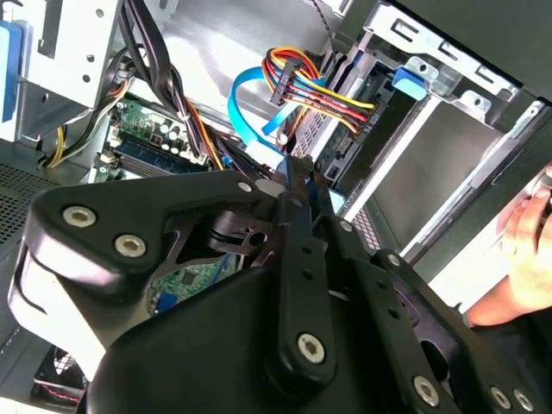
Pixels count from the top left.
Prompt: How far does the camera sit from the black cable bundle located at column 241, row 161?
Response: 285 millimetres.

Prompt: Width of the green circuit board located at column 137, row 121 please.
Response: The green circuit board located at column 137, row 121: about 34 millimetres.

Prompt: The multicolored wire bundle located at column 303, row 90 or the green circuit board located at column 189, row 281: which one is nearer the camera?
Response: Going with the multicolored wire bundle.

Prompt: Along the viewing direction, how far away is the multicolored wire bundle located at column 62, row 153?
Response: Roughly 322 millimetres.

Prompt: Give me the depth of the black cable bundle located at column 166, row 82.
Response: The depth is 236 millimetres.

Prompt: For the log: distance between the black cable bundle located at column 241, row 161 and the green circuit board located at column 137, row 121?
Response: My estimate is 115 millimetres.

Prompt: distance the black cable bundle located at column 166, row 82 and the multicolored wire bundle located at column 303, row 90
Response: It's about 113 millimetres.

